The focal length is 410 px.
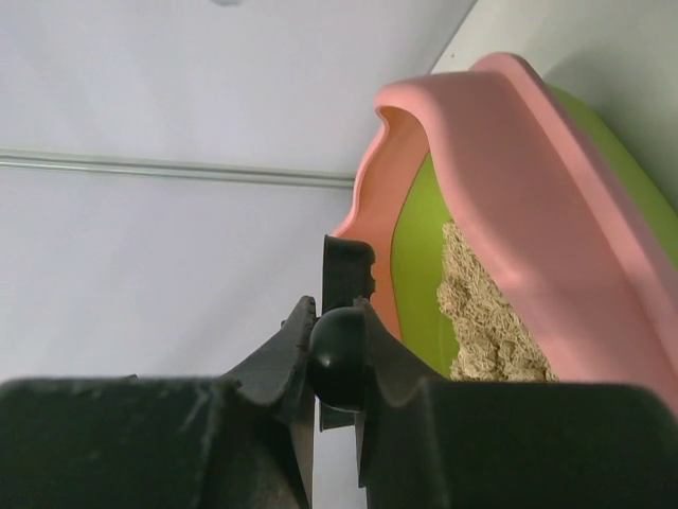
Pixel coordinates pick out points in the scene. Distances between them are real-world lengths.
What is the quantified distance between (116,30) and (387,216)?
1.418ft

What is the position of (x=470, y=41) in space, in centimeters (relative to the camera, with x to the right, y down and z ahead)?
(14.8, -24.5, 46.5)

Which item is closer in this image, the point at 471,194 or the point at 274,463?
the point at 274,463

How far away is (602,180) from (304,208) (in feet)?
2.574

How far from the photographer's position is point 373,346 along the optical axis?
0.320 ft

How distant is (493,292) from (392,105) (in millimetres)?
198

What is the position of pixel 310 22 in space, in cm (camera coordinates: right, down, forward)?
(-3.8, -29.7, 51.8)

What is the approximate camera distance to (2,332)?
74.7cm

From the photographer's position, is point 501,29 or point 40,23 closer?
point 501,29

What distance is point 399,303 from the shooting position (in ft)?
1.472

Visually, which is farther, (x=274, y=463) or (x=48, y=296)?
(x=48, y=296)

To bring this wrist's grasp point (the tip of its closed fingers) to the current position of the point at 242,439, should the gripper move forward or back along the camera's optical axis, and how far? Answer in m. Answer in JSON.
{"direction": "back", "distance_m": 0.104}

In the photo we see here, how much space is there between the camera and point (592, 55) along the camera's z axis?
297mm

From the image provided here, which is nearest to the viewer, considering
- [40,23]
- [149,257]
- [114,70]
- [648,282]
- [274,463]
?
[274,463]

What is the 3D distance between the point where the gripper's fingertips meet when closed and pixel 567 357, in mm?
97

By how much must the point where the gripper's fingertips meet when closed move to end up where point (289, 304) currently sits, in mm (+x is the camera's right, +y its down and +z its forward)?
(-108, 84, 739)

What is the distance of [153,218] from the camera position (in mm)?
858

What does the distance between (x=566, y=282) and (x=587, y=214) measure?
0.043 m

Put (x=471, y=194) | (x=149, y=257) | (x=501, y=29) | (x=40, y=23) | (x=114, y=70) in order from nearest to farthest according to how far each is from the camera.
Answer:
(x=471, y=194)
(x=501, y=29)
(x=40, y=23)
(x=114, y=70)
(x=149, y=257)

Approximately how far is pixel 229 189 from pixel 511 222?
80.2 cm

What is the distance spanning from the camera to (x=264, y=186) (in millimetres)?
934

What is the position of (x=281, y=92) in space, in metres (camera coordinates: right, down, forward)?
(-0.095, -0.263, 0.656)

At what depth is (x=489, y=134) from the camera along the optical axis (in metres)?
0.228

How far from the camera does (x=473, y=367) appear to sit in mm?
363

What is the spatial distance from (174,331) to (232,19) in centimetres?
57.4

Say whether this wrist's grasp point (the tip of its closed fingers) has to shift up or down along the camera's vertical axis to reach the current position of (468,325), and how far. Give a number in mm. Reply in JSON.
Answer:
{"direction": "down", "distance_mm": 48}

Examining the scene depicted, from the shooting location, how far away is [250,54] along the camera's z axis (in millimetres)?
571
